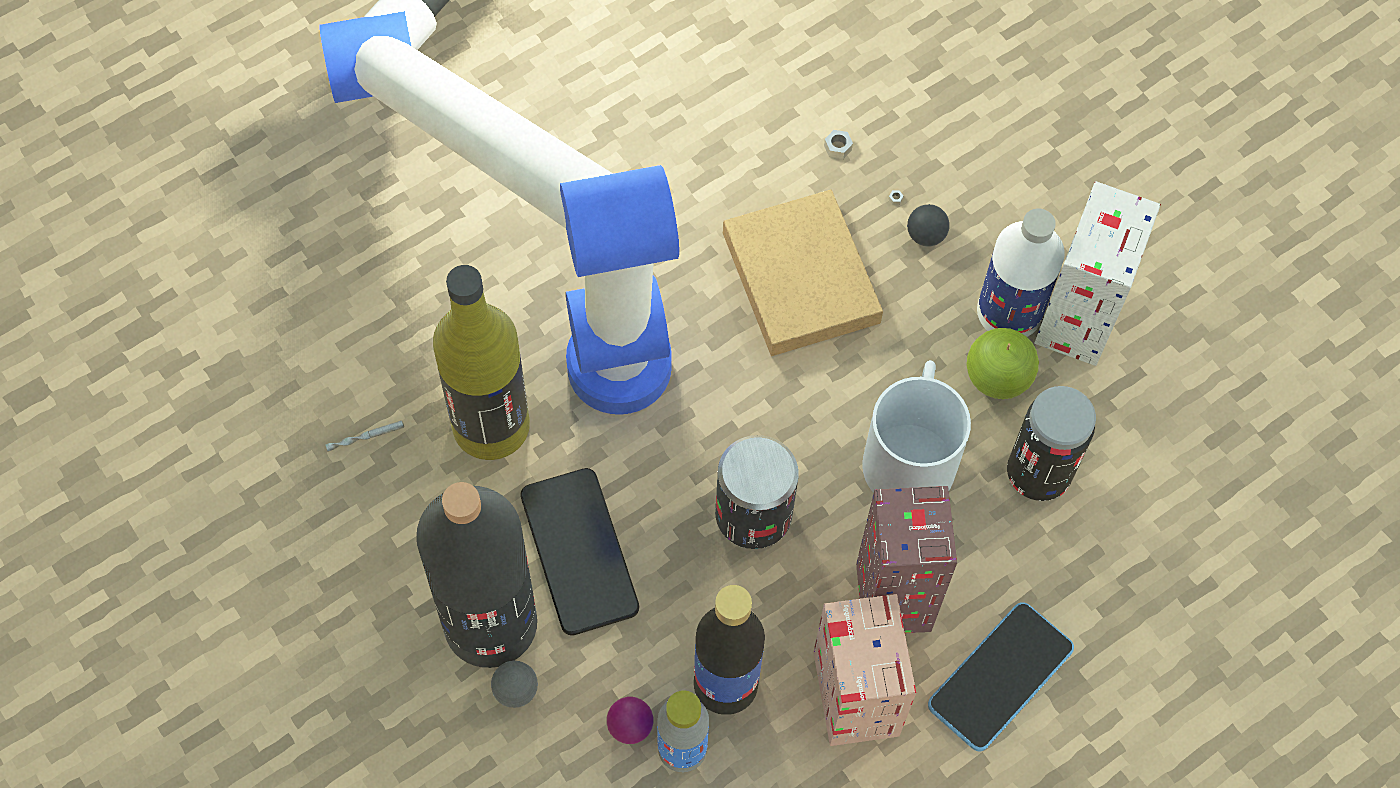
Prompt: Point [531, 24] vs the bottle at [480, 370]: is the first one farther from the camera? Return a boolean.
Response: True

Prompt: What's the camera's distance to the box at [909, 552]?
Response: 177 cm

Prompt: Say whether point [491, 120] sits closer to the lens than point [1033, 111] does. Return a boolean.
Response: True

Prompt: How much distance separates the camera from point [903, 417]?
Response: 201 cm

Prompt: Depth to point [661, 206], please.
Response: 168 cm

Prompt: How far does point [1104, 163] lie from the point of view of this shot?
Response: 215 cm

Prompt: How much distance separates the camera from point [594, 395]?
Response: 200 cm

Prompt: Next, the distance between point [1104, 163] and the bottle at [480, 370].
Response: 73 cm

